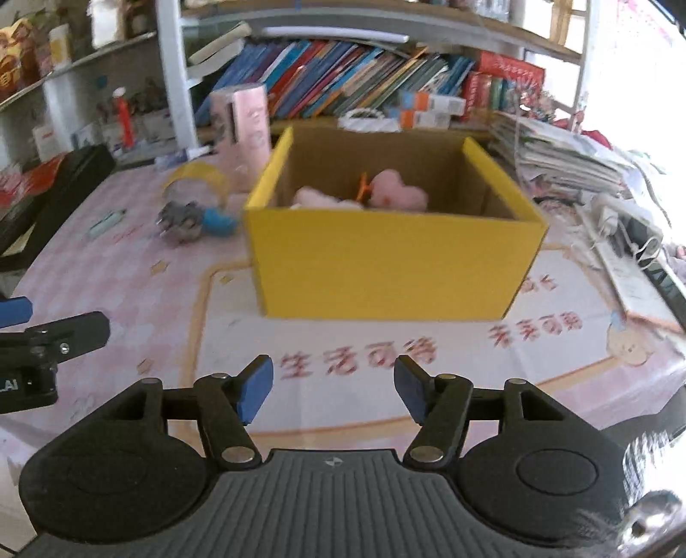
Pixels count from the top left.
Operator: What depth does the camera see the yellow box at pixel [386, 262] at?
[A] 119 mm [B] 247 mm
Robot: [B]
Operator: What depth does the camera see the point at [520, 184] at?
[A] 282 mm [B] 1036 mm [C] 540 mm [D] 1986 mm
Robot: [C]
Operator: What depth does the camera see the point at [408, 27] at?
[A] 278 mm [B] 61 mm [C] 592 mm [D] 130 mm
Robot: [C]
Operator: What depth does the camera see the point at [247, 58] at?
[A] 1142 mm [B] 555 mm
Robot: [B]
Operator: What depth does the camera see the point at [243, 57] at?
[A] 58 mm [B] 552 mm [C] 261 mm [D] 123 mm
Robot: [B]
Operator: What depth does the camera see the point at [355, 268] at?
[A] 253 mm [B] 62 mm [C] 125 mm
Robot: [A]
